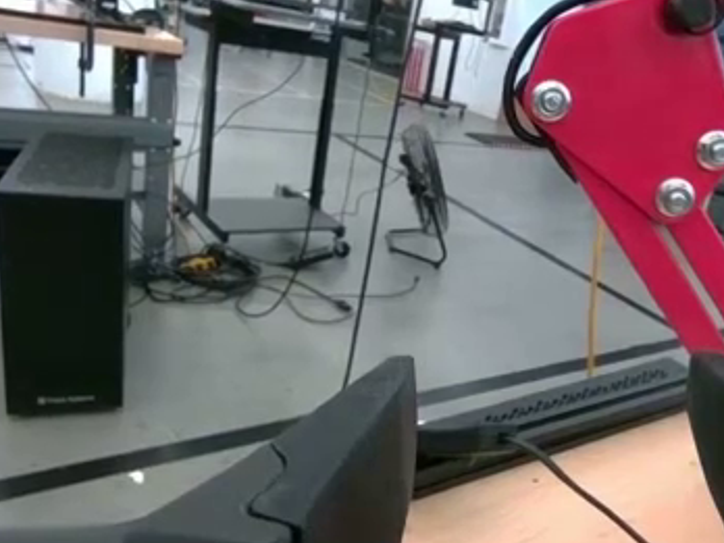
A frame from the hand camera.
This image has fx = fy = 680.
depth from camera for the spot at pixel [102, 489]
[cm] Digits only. 154
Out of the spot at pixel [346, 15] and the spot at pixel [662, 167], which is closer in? spot at pixel [662, 167]
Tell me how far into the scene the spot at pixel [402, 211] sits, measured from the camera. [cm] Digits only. 358
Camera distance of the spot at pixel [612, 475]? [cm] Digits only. 38
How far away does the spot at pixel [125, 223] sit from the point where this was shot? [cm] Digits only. 167
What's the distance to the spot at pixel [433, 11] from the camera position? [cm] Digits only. 496
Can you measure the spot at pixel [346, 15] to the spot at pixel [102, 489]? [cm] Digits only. 185
